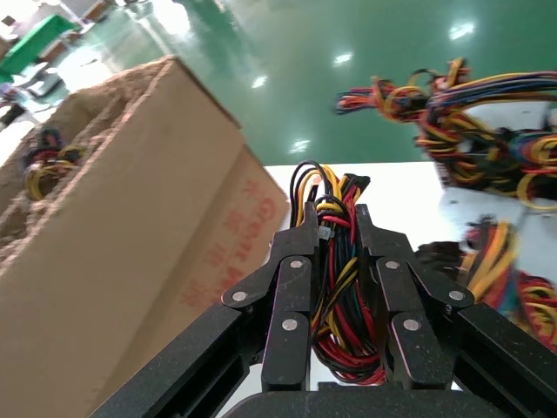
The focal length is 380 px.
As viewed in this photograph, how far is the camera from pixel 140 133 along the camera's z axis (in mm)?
410

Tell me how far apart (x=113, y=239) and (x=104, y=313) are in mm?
74

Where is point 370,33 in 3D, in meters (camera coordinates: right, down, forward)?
(0.583, -1.111, 2.367)

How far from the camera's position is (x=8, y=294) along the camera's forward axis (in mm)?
323

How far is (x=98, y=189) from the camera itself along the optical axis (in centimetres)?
37.8

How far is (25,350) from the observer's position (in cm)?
33.5

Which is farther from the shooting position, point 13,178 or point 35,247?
point 13,178

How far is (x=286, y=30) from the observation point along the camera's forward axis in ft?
9.804

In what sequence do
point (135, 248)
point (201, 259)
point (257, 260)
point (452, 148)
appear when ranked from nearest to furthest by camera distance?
point (452, 148) → point (135, 248) → point (201, 259) → point (257, 260)

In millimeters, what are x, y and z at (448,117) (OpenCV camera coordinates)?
(149, -80, 322)

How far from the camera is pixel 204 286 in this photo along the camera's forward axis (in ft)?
1.651

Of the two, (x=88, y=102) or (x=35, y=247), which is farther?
(x=88, y=102)

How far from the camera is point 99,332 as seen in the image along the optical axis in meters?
0.384

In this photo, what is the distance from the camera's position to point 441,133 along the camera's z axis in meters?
0.332

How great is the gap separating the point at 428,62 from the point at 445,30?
0.869 ft

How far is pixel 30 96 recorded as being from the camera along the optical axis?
6.131m

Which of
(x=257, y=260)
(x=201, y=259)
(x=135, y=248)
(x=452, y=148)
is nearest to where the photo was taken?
(x=452, y=148)

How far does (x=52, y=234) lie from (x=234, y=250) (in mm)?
245

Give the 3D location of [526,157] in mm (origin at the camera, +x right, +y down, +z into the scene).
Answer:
(193, -41, 280)

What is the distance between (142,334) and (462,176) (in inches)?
14.57

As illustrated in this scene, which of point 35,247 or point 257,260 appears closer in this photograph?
point 35,247

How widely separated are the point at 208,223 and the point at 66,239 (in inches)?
6.98

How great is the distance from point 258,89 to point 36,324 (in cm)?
248.9
